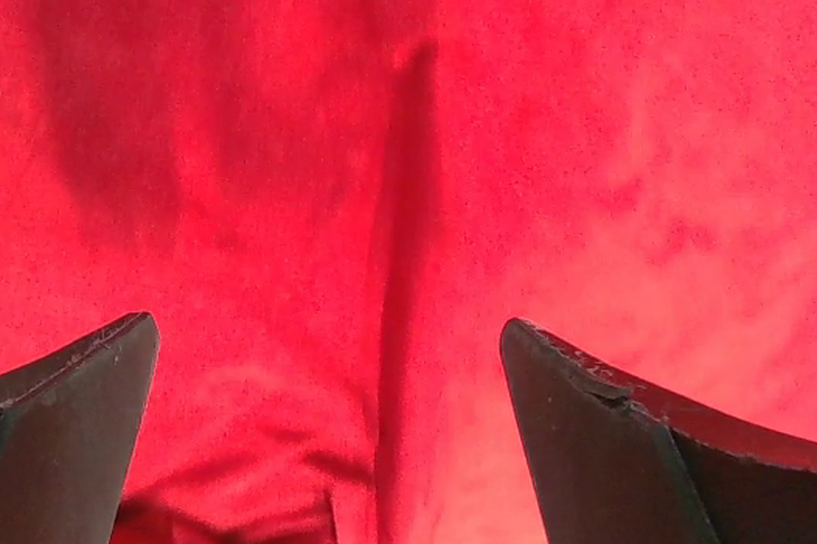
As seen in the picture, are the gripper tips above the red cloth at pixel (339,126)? no
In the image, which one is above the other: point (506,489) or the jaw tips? the jaw tips
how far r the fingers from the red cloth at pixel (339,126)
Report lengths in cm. 5.6
